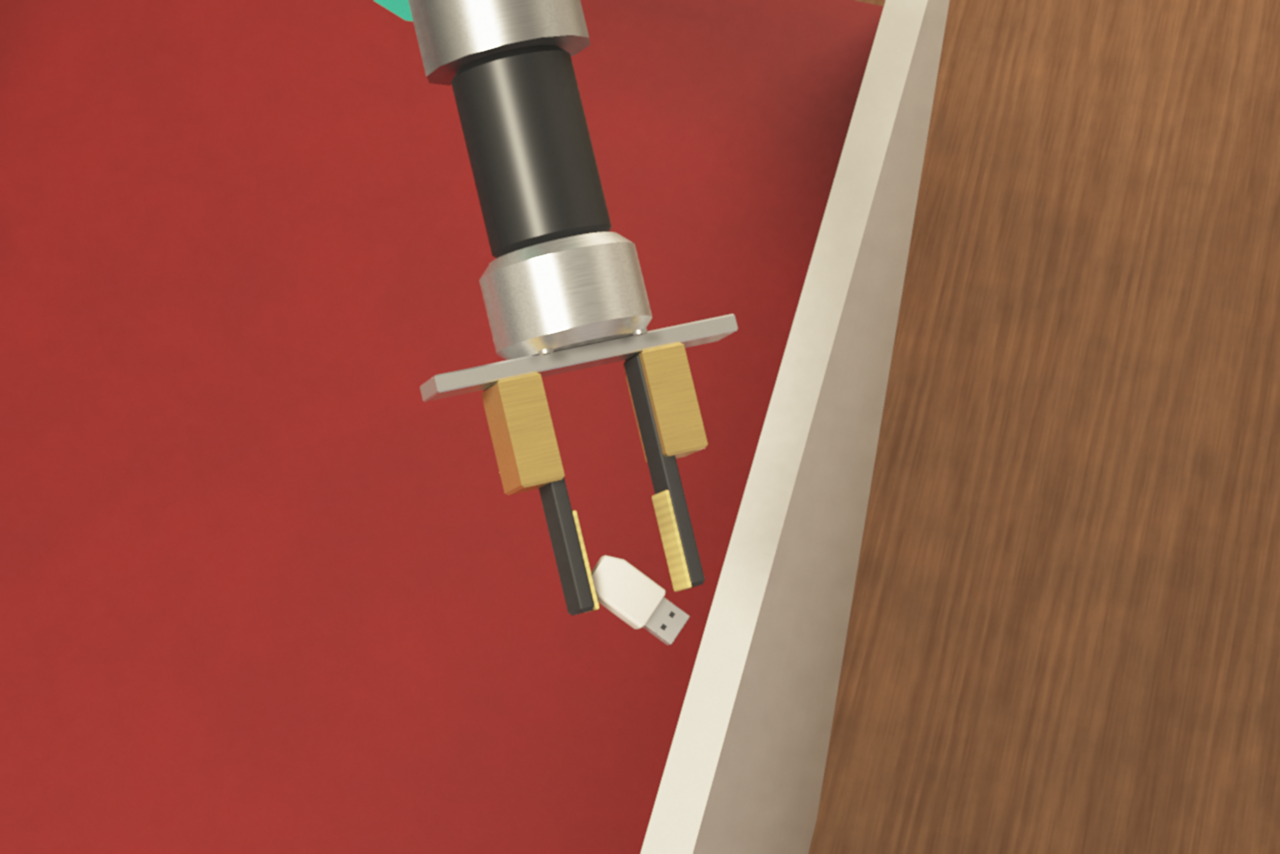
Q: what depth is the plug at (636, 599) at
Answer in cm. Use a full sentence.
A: Along the camera's viewing axis, the plug at (636, 599) is 107.9 cm out.
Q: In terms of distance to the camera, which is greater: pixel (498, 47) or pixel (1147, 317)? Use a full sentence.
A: Of pixel (498, 47) and pixel (1147, 317), the one farther from the camera is pixel (1147, 317).
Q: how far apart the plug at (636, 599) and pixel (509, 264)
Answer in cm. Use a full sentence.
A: The real-world distance between the plug at (636, 599) and pixel (509, 264) is approximately 12.2 cm.
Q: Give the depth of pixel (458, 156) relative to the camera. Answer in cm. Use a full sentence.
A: The camera sees pixel (458, 156) at a depth of 167.6 cm.
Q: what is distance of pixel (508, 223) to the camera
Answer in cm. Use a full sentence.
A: Pixel (508, 223) lies at roughly 107.6 cm from the camera.
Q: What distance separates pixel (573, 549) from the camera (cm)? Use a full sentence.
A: The camera is separated from pixel (573, 549) by 107.1 cm.
